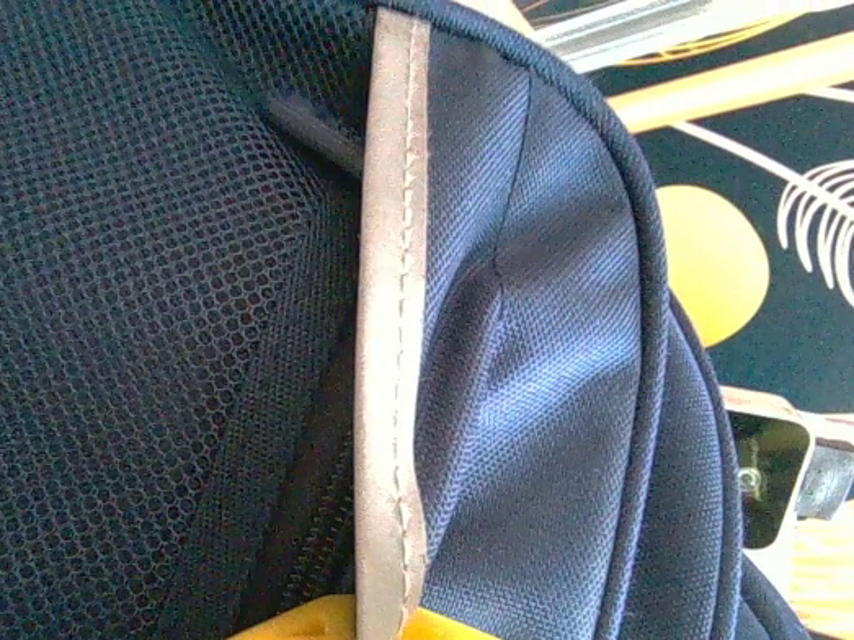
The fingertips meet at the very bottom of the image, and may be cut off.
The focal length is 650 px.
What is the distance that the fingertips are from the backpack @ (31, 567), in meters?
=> 0.049m.
